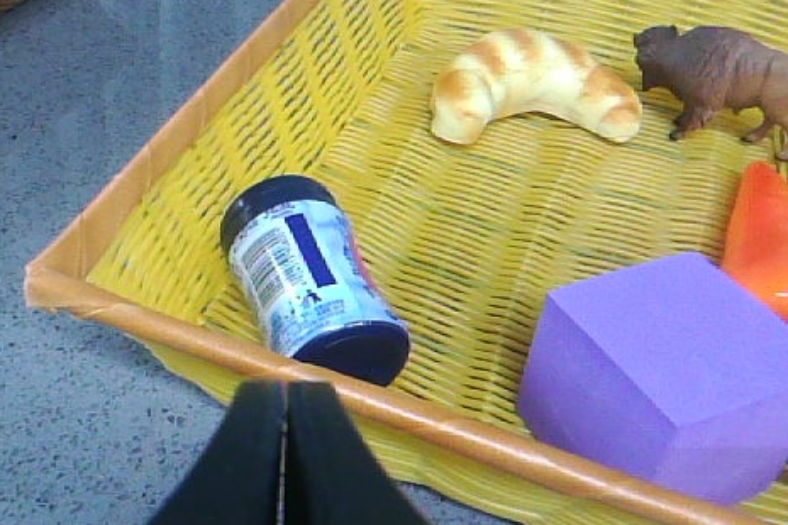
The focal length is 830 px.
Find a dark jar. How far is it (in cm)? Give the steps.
Location: (310, 280)
Endpoints: (257, 319), (362, 262)
Apparent size = sqrt((362 - 257)^2 + (319 - 262)^2) = 119 px
True size: about 4.0 cm
Depth = focal length * true size / apparent size = 830 * 4.0 / 119 = 27.9 cm
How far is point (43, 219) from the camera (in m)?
0.372
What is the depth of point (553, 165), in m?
0.423
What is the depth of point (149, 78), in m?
0.464
